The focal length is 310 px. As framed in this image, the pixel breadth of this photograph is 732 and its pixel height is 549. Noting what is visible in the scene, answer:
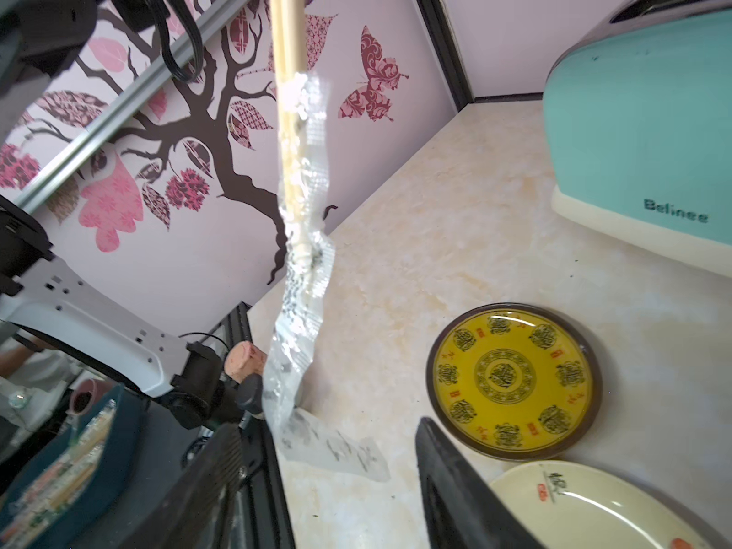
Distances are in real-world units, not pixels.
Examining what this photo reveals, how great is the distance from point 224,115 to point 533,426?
2.201 ft

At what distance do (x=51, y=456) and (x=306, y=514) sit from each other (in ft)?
2.385

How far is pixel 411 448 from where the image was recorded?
339mm

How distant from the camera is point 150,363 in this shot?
348 millimetres

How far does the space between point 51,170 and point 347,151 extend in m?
0.576

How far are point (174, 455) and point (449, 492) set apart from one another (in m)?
0.616

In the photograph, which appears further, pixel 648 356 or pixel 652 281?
pixel 652 281

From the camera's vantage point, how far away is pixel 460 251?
478 millimetres

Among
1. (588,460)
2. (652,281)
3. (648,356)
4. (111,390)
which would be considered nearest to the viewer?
(588,460)

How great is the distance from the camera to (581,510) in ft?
0.826

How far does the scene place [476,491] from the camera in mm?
70

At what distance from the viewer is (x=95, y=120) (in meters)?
0.467

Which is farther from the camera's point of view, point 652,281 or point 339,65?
point 339,65

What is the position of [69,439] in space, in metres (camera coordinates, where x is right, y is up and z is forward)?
(-0.678, -0.353, 0.630)

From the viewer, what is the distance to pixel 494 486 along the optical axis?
0.272 meters

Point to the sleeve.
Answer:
(302, 266)

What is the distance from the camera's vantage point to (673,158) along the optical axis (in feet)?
0.879

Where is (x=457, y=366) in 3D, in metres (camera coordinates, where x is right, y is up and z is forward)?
(0.099, -0.095, 0.364)
